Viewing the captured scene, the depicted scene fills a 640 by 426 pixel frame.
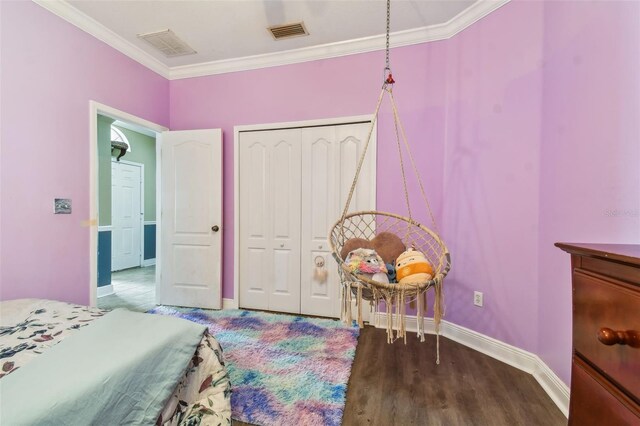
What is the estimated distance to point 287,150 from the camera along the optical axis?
2912 mm

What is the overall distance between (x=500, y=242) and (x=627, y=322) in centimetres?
163

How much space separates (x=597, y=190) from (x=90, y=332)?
7.72ft

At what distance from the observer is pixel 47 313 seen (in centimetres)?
141

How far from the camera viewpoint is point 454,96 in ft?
7.80

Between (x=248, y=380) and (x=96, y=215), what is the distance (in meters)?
1.95

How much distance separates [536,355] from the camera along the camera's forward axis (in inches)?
72.3

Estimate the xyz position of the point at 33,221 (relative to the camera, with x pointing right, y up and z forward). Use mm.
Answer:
(-2092, -62, 2002)

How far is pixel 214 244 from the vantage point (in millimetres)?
3033

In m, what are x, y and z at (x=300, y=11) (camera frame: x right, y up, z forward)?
(-0.16, 1.66, 2.25)

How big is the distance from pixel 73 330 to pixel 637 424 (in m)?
1.87

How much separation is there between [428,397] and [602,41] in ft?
6.80

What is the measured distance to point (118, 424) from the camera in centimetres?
86

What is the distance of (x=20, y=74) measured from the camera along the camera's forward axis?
192 centimetres

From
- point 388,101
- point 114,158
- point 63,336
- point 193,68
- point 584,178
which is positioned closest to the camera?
point 63,336

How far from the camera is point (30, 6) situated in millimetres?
1977

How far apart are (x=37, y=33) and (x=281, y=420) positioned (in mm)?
3101

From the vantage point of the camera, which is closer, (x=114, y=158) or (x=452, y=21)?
(x=452, y=21)

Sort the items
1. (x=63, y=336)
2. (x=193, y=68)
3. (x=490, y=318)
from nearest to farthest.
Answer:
(x=63, y=336)
(x=490, y=318)
(x=193, y=68)

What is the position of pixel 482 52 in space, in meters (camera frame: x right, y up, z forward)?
(1.29, 1.27, 2.17)

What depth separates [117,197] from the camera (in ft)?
16.7

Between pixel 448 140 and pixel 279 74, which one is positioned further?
pixel 279 74

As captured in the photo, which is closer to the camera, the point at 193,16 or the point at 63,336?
the point at 63,336
